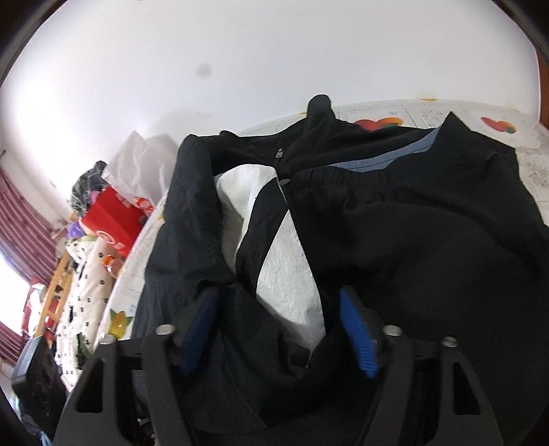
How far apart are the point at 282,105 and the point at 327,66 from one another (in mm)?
117

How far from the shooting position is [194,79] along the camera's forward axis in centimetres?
31.6

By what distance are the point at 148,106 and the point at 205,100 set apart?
6.46 inches

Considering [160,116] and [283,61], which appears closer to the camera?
[283,61]

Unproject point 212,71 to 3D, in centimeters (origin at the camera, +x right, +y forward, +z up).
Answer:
(-12.4, 30.1, 30.5)

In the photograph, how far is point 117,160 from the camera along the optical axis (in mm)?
402

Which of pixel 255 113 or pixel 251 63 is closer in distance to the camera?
pixel 251 63

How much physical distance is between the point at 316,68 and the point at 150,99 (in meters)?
0.37

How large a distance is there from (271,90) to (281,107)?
4.0 cm

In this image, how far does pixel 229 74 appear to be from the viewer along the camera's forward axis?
305 mm

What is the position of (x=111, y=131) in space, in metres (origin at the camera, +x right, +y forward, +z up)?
(-0.512, 0.443, 0.310)

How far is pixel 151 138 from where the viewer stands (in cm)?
45.3

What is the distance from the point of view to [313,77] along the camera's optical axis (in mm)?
287

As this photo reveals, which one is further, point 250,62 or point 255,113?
point 255,113

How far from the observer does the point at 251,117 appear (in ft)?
1.25

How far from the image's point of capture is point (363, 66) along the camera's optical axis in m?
0.25

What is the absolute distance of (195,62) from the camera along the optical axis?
0.28m
